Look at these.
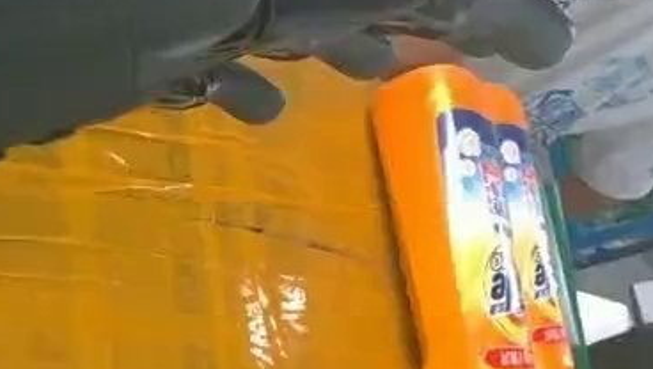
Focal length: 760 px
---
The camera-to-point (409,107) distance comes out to 51 centimeters.
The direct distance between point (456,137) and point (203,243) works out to 21 centimeters.
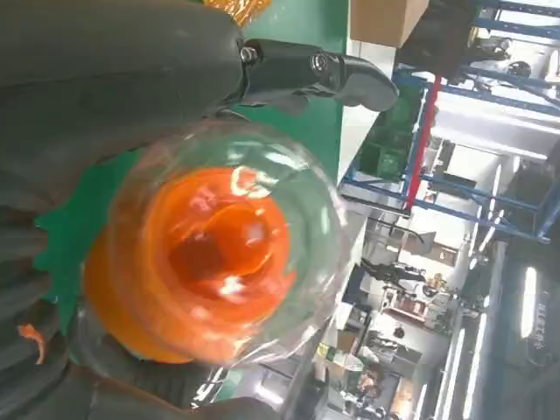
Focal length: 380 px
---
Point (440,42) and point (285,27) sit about 139 centimeters from each other.
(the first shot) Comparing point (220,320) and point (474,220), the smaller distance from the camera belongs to point (220,320).
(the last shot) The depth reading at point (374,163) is 275 centimeters.
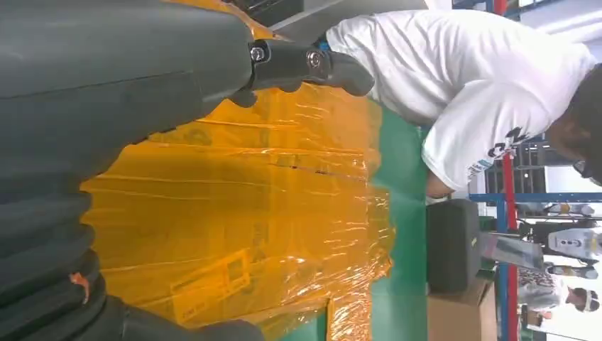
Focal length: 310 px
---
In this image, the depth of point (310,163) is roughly 38 centimeters.
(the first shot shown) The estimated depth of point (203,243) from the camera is 36 centimeters.
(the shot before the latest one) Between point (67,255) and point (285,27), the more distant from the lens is point (285,27).
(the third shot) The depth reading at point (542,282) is 262 centimeters.
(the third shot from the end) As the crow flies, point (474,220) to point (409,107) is 9 centimeters.
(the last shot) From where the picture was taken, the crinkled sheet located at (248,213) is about 29 centimeters away.
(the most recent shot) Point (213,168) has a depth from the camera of 26 centimeters.
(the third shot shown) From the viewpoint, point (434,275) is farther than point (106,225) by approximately 57 centimeters.
